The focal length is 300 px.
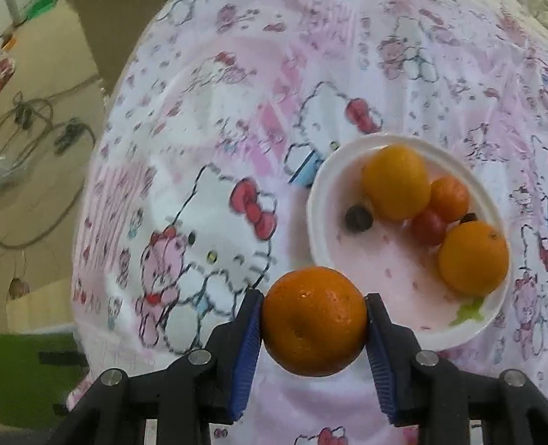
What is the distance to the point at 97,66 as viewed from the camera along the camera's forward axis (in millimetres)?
705

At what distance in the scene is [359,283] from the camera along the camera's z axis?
0.734 feet

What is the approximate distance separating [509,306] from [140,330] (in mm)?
309

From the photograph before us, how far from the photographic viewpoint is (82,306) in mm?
225

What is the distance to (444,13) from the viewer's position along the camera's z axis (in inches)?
16.40

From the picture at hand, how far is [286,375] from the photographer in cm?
18.6

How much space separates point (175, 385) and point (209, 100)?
0.244 meters

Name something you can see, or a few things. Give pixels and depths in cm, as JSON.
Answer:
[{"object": "orange", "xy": [313, 320], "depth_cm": 9.6}]

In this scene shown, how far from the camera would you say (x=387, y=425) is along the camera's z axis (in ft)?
0.588

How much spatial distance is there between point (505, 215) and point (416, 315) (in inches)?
6.48

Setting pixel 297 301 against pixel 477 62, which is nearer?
pixel 297 301

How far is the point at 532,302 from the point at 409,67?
30.3 cm

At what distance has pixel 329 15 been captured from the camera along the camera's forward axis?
0.338 metres

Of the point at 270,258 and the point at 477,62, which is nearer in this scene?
the point at 270,258

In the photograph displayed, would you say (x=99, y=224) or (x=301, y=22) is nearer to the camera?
(x=99, y=224)

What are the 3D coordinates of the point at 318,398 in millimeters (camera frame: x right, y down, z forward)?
(28, 123, 185)

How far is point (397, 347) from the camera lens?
3.09 inches

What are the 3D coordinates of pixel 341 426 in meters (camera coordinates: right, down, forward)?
(0.044, 0.147, 0.179)
